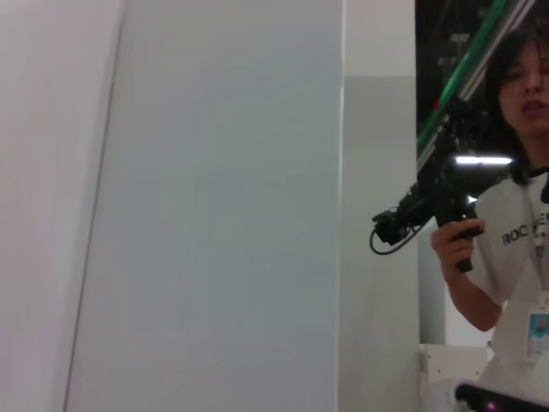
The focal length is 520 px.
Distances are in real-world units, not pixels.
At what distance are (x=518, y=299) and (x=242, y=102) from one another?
2.126ft

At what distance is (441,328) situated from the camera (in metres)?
2.06

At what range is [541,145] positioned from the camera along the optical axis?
106.4cm

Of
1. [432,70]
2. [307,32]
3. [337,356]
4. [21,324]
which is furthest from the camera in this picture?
[432,70]

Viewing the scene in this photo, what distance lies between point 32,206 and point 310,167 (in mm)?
391

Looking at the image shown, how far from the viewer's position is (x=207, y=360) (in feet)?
2.41

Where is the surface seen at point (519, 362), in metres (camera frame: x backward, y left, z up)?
(-0.952, -0.452, -0.279)

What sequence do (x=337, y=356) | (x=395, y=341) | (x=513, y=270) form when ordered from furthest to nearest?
1. (x=395, y=341)
2. (x=513, y=270)
3. (x=337, y=356)

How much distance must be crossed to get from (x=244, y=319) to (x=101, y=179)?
30.8 centimetres

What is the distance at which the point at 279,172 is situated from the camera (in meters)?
0.80

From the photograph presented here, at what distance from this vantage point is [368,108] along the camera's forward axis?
1.82 m

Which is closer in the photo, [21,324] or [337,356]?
[21,324]

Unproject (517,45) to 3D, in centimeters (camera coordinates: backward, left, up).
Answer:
(-108.1, -50.9, 33.3)

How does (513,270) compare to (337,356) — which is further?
(513,270)

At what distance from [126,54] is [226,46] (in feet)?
0.54

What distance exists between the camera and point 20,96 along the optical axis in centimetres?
62.6

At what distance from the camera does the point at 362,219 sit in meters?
1.73

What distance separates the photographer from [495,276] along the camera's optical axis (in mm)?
1091

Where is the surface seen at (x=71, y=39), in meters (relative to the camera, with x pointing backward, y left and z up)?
(-0.748, 0.280, 0.240)

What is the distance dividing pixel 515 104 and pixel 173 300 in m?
0.80

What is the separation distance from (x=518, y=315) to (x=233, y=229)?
592mm

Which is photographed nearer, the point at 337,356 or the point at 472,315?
the point at 337,356

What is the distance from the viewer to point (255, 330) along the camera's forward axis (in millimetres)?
741
